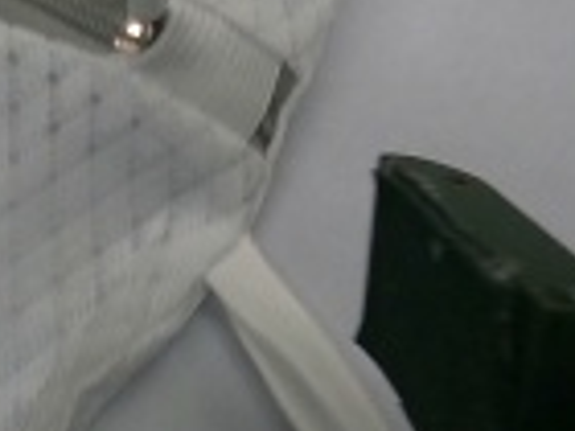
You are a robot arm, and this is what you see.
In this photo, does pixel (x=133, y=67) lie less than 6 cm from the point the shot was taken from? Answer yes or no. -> no
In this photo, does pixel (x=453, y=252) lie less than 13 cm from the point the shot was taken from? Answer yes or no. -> yes
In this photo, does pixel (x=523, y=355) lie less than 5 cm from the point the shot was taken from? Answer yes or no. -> no
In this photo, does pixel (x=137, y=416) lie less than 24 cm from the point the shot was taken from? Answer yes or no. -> yes
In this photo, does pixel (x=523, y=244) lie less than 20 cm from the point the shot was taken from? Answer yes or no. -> yes
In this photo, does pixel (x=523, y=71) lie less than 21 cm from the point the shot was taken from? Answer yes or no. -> yes
